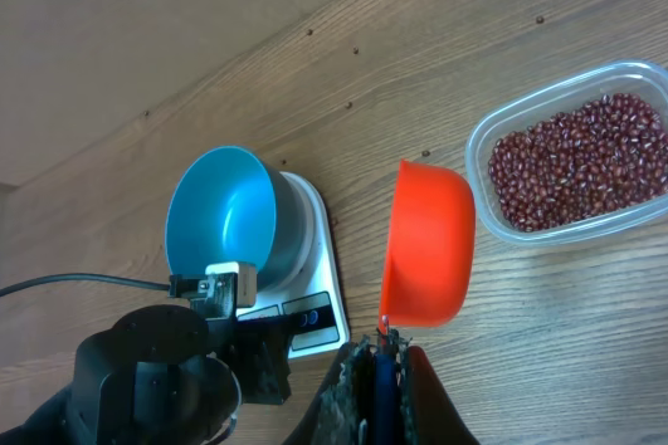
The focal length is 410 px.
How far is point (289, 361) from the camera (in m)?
0.48
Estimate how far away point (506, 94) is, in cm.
40.6
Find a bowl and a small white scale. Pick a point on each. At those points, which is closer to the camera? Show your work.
Bowl: pixel (629, 76), depth ~ 29.8 cm
Small white scale: pixel (307, 292), depth ~ 45.4 cm
Comparison: 29.8 < 45.4
Closer to the camera: bowl
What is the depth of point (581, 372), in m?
0.34
